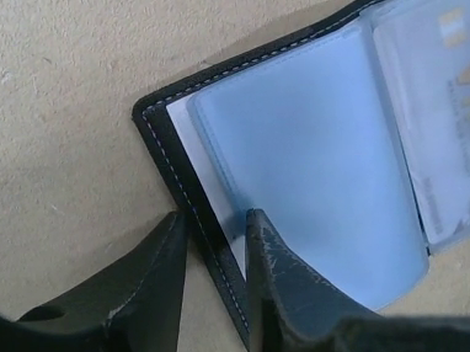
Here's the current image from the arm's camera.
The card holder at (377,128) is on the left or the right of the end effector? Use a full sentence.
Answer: Measured against the claw, the card holder at (377,128) lies right.
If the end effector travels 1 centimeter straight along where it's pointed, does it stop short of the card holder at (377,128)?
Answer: Yes.
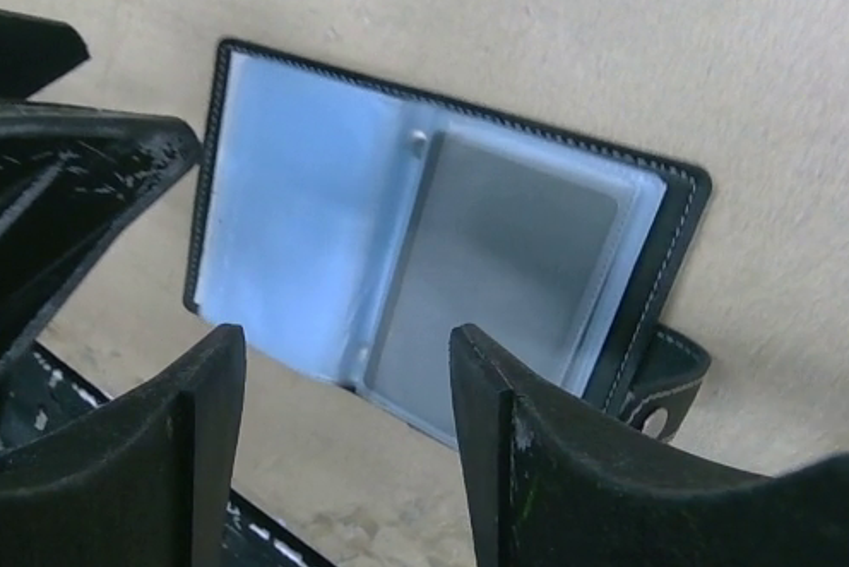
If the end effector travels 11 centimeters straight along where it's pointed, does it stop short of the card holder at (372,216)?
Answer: No.
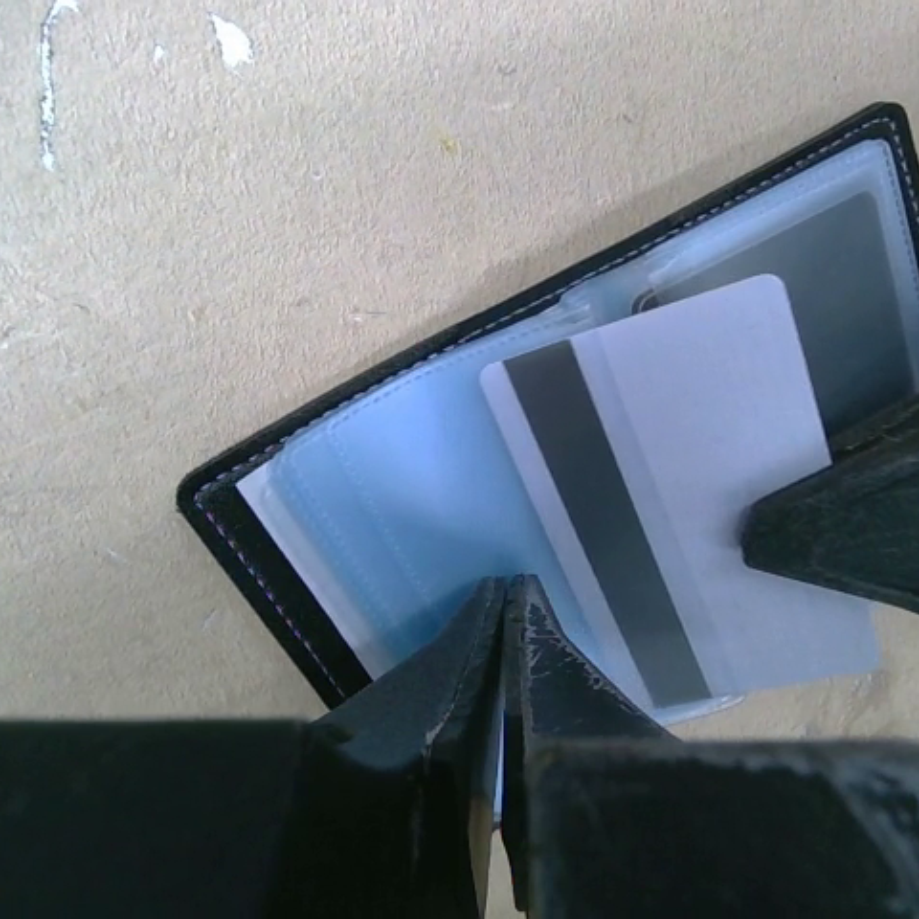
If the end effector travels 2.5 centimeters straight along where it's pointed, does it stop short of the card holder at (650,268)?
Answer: Yes.
